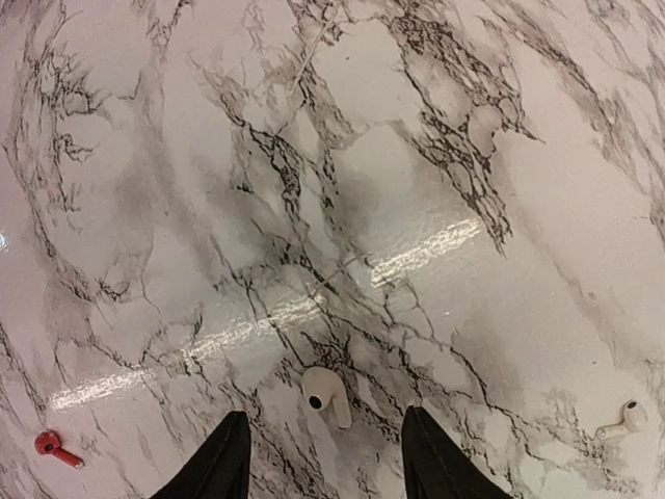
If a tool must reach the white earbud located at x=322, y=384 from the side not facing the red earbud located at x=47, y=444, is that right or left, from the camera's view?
right
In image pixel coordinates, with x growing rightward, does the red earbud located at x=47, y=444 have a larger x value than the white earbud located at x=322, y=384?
no
